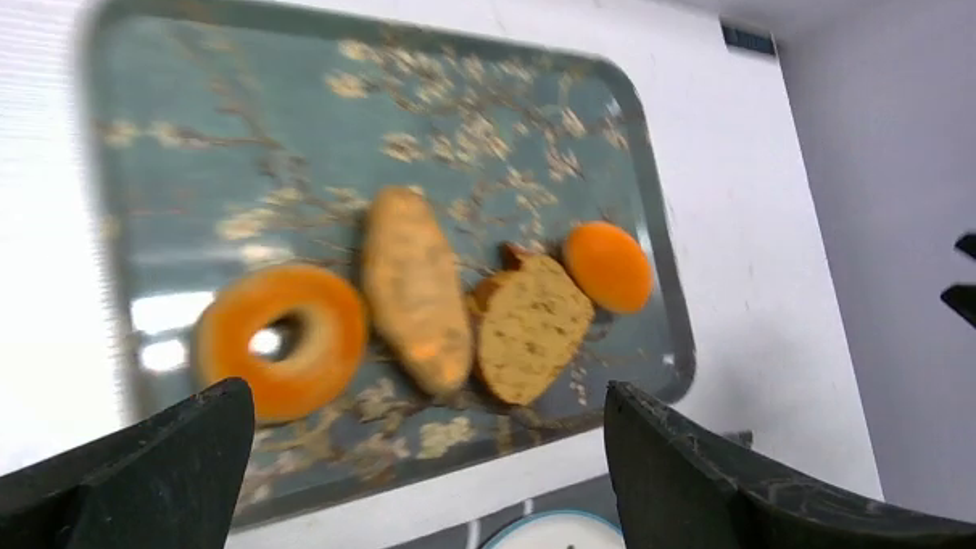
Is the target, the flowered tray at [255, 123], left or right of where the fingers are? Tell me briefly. Relative to the gripper, the flowered tray at [255, 123] is on the left.
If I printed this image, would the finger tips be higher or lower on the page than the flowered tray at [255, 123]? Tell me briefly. In the image, the finger tips appear lower than the flowered tray at [255, 123].
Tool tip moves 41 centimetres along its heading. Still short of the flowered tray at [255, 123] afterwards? No
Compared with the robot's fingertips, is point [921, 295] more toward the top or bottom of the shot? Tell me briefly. Point [921, 295] is nearer the top of the shot than the robot's fingertips.
